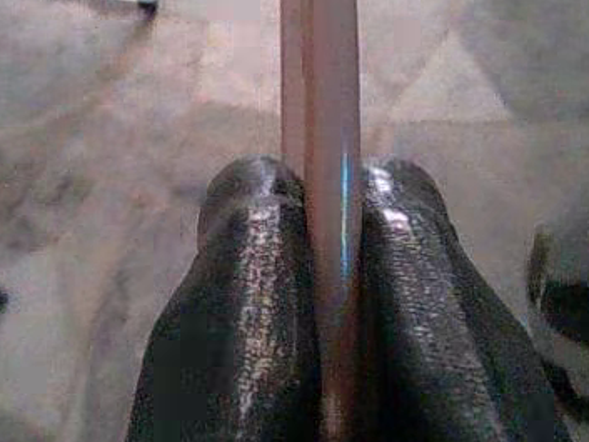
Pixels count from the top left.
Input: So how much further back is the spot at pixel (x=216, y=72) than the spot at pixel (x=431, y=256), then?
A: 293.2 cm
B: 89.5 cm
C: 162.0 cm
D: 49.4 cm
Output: B
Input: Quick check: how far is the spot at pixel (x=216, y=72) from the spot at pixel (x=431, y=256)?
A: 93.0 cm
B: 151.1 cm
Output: A
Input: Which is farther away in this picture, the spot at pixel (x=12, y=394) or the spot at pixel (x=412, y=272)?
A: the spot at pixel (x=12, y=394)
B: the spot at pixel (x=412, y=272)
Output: A
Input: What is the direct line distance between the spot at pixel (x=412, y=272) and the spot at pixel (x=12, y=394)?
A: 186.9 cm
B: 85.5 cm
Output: B
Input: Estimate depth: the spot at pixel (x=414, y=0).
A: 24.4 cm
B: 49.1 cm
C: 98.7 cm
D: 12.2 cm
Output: C
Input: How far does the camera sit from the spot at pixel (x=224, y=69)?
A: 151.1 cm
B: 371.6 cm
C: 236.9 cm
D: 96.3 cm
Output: D
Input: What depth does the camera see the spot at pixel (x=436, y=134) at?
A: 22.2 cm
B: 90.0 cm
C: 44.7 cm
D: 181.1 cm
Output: B
